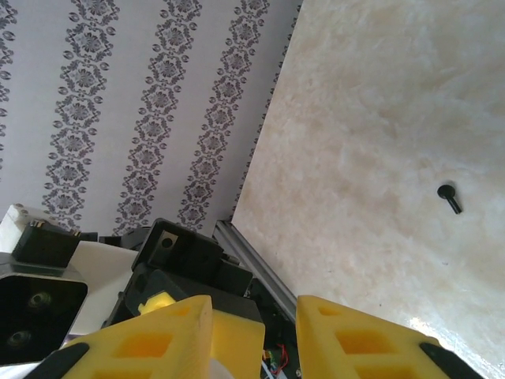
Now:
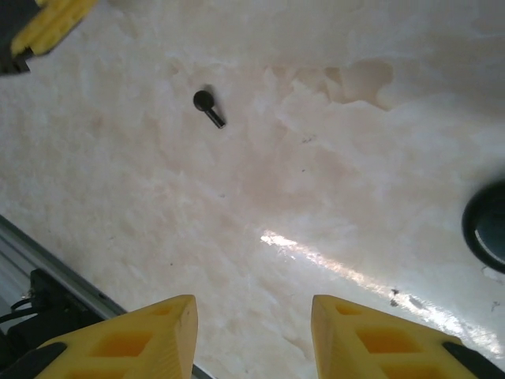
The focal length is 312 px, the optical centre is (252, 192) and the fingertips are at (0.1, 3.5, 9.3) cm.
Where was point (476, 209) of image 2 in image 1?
out of view
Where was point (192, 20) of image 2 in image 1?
[448, 135]
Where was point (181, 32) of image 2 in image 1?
[437, 142]
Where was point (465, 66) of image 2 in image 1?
out of view
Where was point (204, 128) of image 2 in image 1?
[442, 210]
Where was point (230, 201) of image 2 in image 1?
[452, 269]
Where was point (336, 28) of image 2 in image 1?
out of view
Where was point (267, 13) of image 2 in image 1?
out of view
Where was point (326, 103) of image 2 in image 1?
out of view
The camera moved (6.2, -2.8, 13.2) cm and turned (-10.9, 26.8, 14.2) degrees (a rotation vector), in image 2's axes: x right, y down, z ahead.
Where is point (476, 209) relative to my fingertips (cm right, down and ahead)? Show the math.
In image 1: out of view, so can't triangulate
Estimated depth: about 15.0 cm
Right of the camera = (x - centre x) * depth / focal length = (476 - 252) * 15.0 / 312 = 10.8 cm
Down from the camera = (y - centre y) * depth / focal length = (209 - 192) * 15.0 / 312 = 0.8 cm
Offset = (right, down, depth) - fingertips = (10.8, 0.8, 15.0) - (0.1, 3.5, 9.3) = (10.7, -2.7, 5.7) cm
Between the fingers? no
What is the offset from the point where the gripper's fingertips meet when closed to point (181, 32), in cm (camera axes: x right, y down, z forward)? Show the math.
In image 1: (437, 142)
Lens distortion: small
Without the rotation = (437, 142) rotated by (10.9, -26.8, -14.2) degrees = (256, 65)
Disparity in x = 256 - 181 = 75 px
Pixels from centre = 256 - 252 = 4 px
Depth = (focal length * move right - pixels from centre * move ahead) / disparity = (312 * 6.2 - 4 * 13.2) / 75 = (1934.4 - 52.8) / 75 = 1881.6 / 75 = 25.1 cm
Right of the camera: about -5.8 cm
Down from the camera: about -13.0 cm
Offset = (right, down, depth) - fingertips = (-5.8, -13.0, 25.1) - (0.1, 3.5, 9.3) = (-5.9, -16.5, 15.8) cm
Between the fingers? no
